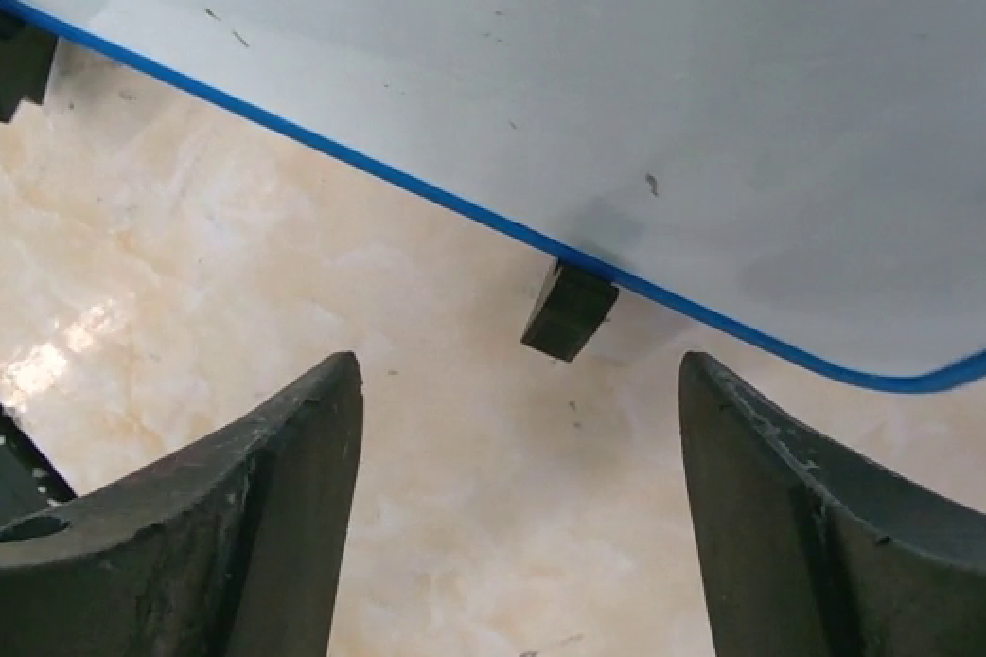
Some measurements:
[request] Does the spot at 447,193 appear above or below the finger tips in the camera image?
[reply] above
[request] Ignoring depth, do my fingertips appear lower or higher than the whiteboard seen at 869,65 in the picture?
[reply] lower
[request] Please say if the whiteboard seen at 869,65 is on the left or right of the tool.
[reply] right
